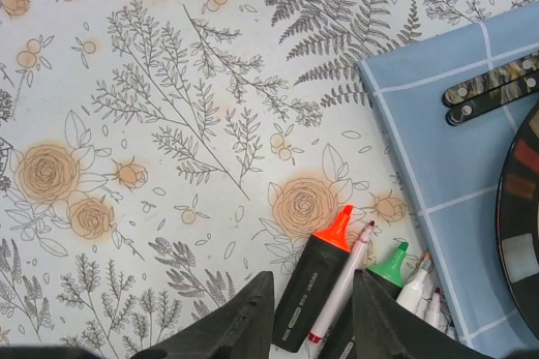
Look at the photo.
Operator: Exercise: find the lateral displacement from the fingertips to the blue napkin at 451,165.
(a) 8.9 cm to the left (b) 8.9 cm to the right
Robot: (b) 8.9 cm to the right
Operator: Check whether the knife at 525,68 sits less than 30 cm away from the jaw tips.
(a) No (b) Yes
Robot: (b) Yes
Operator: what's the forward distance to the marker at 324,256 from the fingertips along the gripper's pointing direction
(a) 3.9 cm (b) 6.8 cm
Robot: (b) 6.8 cm
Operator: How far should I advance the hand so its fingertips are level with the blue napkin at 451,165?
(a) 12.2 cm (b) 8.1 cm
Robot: (a) 12.2 cm
